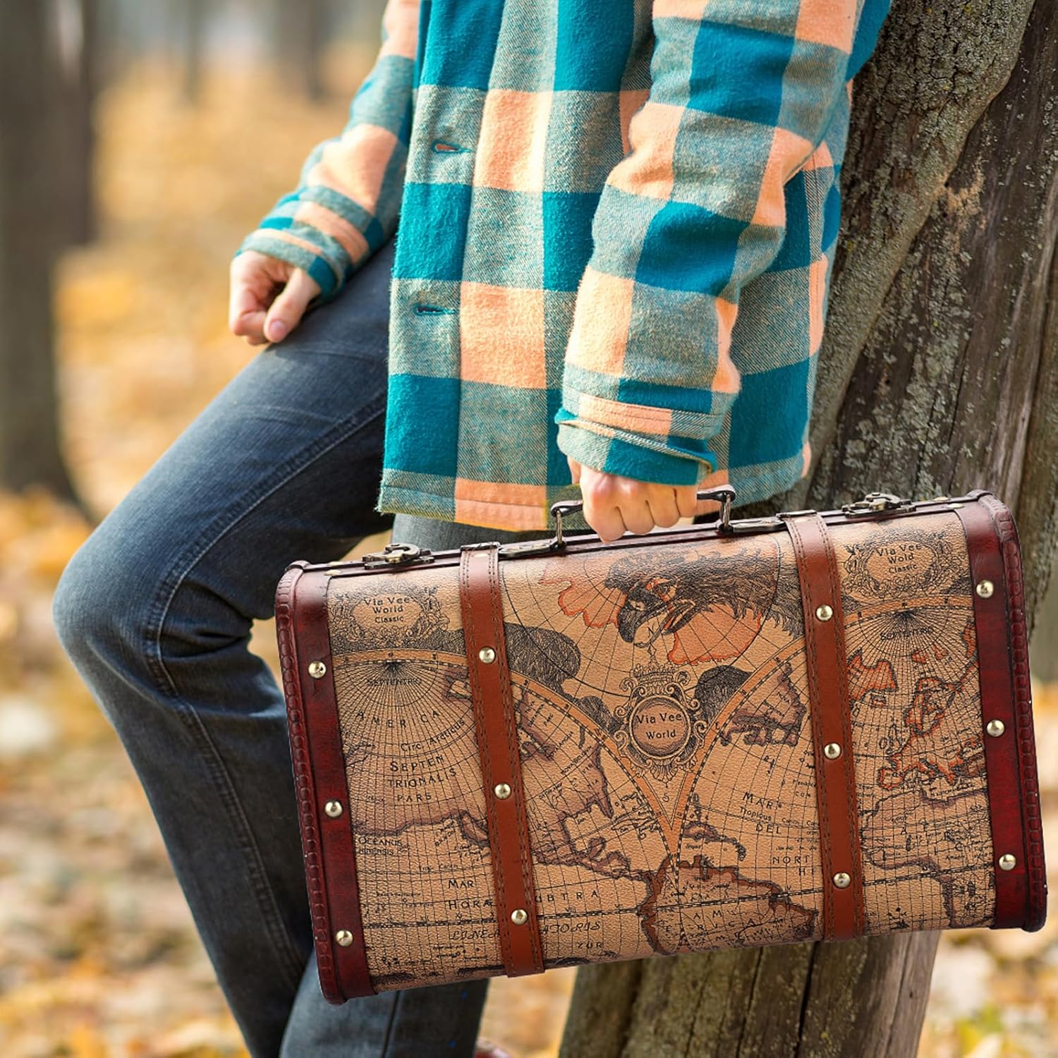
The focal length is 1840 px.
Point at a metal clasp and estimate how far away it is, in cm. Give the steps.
Position in the image: (876, 505)
Edge pixels: (841, 510), (913, 501)
Size in the image = sqrt((913 - 841)**2 + (510 - 501)**2) = 73 px
True size ~ 4.2 cm
Depth = focal length * true size / size in the image = 1840 * 4.2 / 73 = 105.9 cm
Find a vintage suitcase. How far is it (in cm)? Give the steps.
Position in the image: (662, 743)
Edge pixels: (298, 780), (1028, 700)
Size in the image = sqrt((1028 - 298)**2 + (780 - 700)**2) = 734 px
True size ~ 42.0 cm
Depth = focal length * true size / size in the image = 1840 * 42.0 / 734 = 105.3 cm
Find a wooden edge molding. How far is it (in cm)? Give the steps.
Position in the image: (1007, 712)
Edge pixels: (985, 493), (1023, 928)
Size in the image = sqrt((1023 - 985)**2 + (928 - 493)**2) = 437 px
True size ~ 24.8 cm
Depth = focal length * true size / size in the image = 1840 * 24.8 / 437 = 104.4 cm
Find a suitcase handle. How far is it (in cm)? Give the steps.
Position in the image: (702, 493)
Edge pixels: (554, 518), (732, 501)
Size in the image = sqrt((732 - 554)**2 + (518 - 501)**2) = 179 px
True size ~ 10.2 cm
Depth = focal length * true size / size in the image = 1840 * 10.2 / 179 = 104.8 cm
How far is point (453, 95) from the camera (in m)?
1.073
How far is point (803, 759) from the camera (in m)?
1.049
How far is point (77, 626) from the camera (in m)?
1.145
